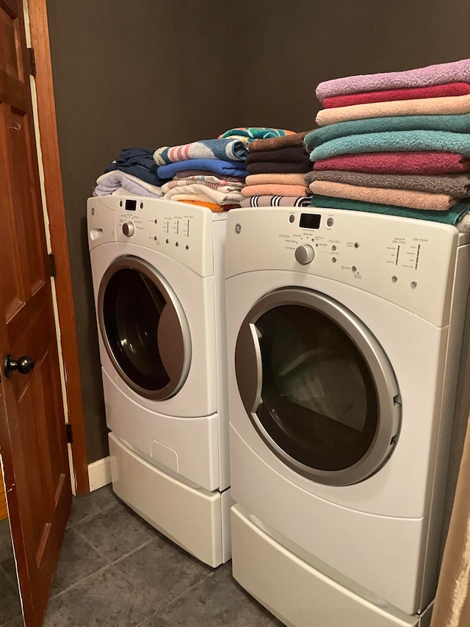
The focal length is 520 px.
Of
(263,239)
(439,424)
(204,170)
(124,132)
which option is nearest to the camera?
(439,424)

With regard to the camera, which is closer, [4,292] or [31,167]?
[4,292]

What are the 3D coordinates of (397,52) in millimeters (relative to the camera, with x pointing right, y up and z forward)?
(508, 815, 1638)

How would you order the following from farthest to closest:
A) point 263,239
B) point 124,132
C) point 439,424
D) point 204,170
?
point 124,132, point 204,170, point 263,239, point 439,424

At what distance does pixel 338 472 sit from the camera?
46.6 inches

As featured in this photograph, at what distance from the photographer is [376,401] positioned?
1083 mm

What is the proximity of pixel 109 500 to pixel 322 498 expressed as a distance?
1.11 metres

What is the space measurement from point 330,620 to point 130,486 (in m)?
0.87

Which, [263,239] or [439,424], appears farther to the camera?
[263,239]

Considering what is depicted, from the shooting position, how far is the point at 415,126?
1.05 m

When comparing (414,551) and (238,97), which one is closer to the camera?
(414,551)

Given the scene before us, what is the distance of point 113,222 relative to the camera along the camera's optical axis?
5.35ft

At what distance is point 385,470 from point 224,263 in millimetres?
666

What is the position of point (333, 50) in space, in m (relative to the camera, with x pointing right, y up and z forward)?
(0.34, 0.91, 1.81)

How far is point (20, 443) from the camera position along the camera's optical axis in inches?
53.4

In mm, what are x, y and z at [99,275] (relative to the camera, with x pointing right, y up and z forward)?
(-450, 127, 1740)

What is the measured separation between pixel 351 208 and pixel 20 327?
3.02 ft

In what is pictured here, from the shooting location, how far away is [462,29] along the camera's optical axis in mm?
1487

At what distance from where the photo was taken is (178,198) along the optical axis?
1.60 m

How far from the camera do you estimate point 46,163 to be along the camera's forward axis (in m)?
1.76

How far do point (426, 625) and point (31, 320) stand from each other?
1.30 metres

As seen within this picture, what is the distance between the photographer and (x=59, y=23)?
1.72 metres

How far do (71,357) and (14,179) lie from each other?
2.39 feet
